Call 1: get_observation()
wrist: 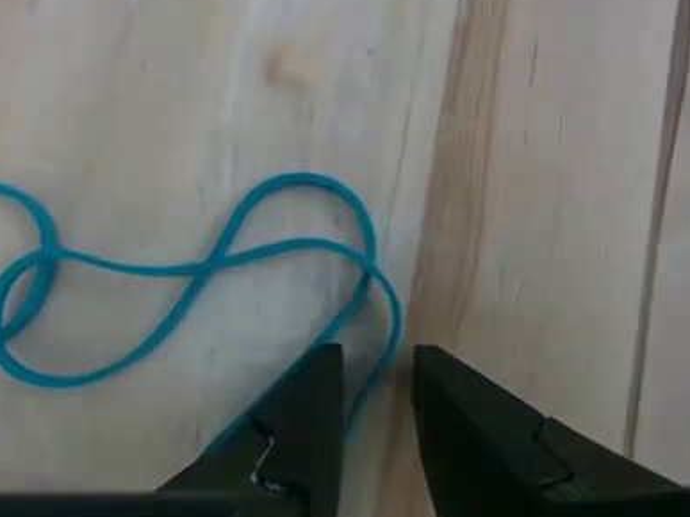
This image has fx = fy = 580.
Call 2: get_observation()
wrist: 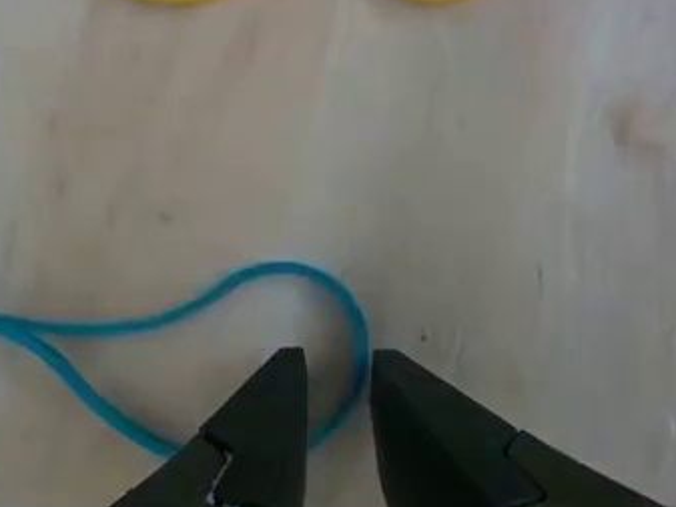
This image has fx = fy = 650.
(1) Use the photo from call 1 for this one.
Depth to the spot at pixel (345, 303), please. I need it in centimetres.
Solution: 11.1 cm
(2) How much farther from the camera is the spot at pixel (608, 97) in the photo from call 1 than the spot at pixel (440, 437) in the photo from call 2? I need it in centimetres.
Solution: 4.2 cm
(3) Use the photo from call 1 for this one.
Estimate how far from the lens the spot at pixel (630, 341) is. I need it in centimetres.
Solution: 10.9 cm
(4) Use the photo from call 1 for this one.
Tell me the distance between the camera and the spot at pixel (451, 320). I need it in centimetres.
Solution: 11.1 cm
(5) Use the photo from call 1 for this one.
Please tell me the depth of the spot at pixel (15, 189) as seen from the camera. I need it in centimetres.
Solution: 11.4 cm
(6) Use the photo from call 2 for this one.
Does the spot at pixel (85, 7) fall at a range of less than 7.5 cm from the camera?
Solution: Nope
